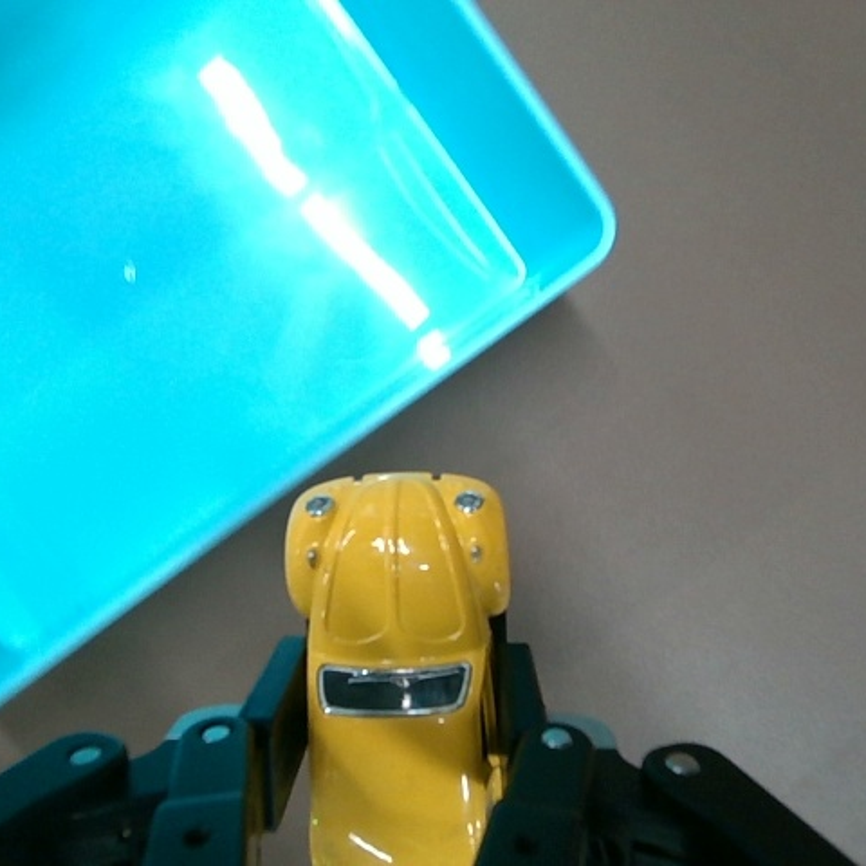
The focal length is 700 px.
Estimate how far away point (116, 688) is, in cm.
32.5
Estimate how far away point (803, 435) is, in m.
0.34
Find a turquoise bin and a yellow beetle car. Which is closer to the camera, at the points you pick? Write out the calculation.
Turquoise bin: pixel (183, 239), depth ≈ 31.6 cm
Yellow beetle car: pixel (396, 558), depth ≈ 13.7 cm
Comparison: 13.7 < 31.6
Answer: yellow beetle car
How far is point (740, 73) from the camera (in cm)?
32.3
